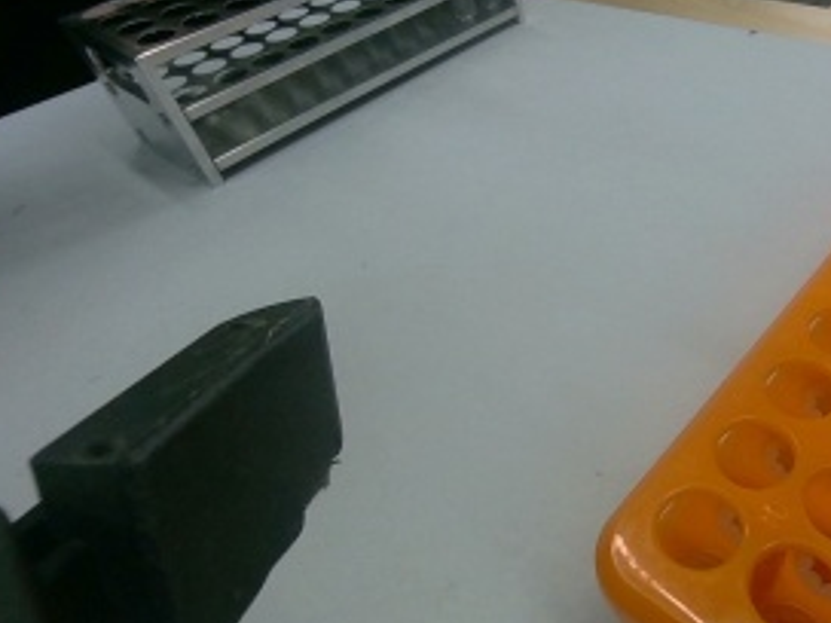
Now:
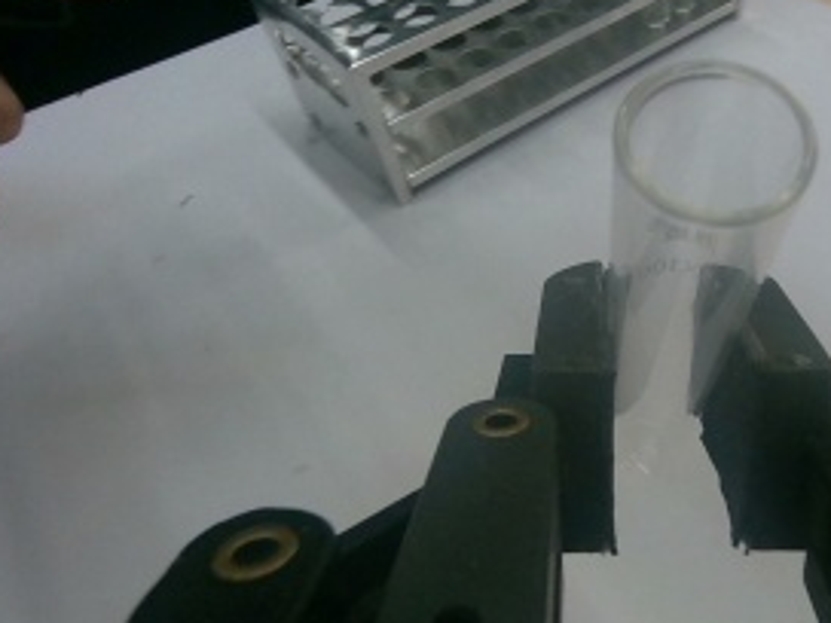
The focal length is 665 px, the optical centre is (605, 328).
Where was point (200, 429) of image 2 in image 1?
[7, 365]
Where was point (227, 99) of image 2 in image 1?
[67, 133]
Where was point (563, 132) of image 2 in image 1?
[361, 118]
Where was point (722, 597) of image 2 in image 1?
[444, 404]
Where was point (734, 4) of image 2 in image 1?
[514, 10]
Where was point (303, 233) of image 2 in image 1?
[123, 217]
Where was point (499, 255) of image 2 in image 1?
[293, 207]
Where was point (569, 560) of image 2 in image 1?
hidden
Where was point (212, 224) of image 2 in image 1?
[40, 222]
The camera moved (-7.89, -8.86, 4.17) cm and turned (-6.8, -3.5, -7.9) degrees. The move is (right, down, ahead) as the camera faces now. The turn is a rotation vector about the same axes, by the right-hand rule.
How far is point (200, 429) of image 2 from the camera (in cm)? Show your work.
Match in image 1: (7, 365)
Lens distortion: small
With the camera's turn undone = (7, 365) rotated by (6.8, 3.5, 7.9) degrees = (78, 210)
Shift in y = 210 - 429 = -219 px
Pixels from centre = 210 - 328 = -118 px
Depth = (focal length * move down - pixels from centre * move ahead) / shift = (665 * (-8.86) - (-118) * 4.17) / (-219) = (-5891.9 - (-492.06)) / (-219) = -5399.84 / (-219) = 24.7 cm
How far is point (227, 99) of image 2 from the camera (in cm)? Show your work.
Match in image 1: (67, 133)
Lens distortion: small
With the camera's turn undone = (67, 133) rotated by (6.8, 3.5, 7.9) degrees = (144, -16)
Shift in y = -16 - 99 = -115 px
Pixels from centre = -16 - 328 = -344 px
Depth = (focal length * move down - pixels from centre * move ahead) / shift = (665 * (-8.86) - (-344) * 4.17) / (-115) = (-5891.9 - (-1434.48)) / (-115) = -4457.42 / (-115) = 38.8 cm
